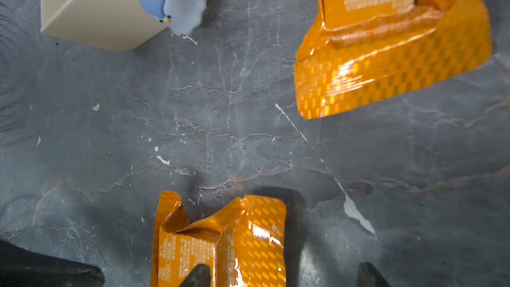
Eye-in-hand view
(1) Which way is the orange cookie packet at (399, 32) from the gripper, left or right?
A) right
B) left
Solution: A) right
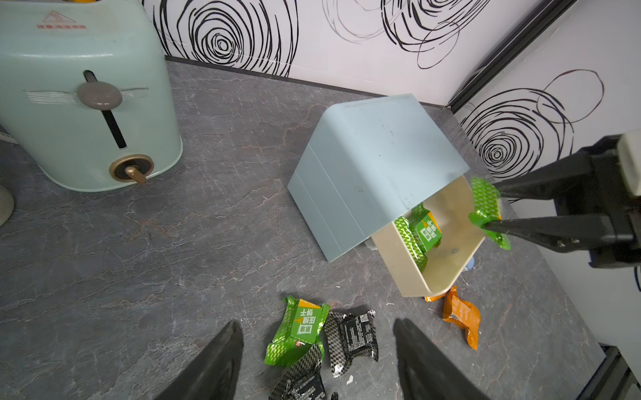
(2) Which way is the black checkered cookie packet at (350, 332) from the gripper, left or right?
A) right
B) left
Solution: A) right
